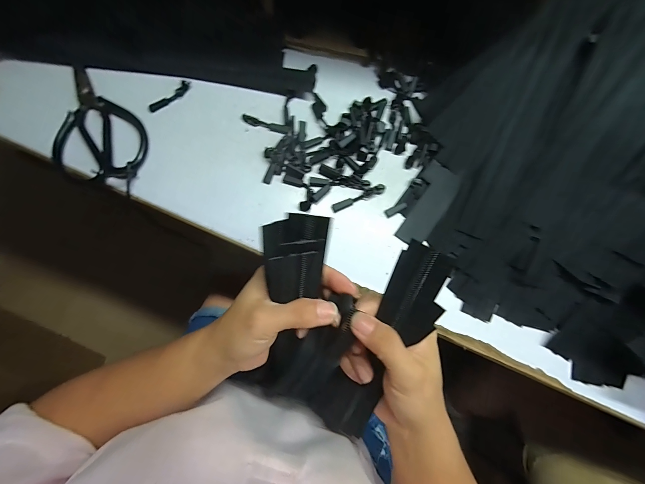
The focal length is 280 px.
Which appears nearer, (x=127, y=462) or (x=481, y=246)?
(x=127, y=462)

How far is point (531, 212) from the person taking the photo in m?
0.276

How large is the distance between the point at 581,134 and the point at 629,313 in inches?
6.75

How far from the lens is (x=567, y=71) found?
26.8 cm

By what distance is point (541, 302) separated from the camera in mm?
289

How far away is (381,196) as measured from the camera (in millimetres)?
325

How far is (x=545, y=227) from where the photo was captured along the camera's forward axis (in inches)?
10.76

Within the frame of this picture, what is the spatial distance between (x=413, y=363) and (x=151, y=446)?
0.185m

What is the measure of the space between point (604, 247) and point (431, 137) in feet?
0.639

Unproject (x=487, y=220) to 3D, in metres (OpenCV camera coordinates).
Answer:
(0.169, -0.022, 0.290)

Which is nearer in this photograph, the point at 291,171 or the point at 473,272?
the point at 473,272

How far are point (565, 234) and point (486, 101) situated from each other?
0.510ft

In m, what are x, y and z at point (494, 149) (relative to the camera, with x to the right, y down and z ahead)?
(0.177, -0.096, 0.292)

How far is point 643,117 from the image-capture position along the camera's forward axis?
0.248 metres

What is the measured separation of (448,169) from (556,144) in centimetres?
9.4

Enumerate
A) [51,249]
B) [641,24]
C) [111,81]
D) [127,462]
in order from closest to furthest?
[127,462], [641,24], [111,81], [51,249]

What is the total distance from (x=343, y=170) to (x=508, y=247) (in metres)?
0.190

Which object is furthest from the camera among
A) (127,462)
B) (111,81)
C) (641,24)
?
(111,81)

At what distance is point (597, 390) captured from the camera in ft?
0.931

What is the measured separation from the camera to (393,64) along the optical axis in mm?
346

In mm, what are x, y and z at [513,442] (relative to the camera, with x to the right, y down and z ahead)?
(365, 382, 540)

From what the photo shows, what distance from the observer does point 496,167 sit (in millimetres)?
290
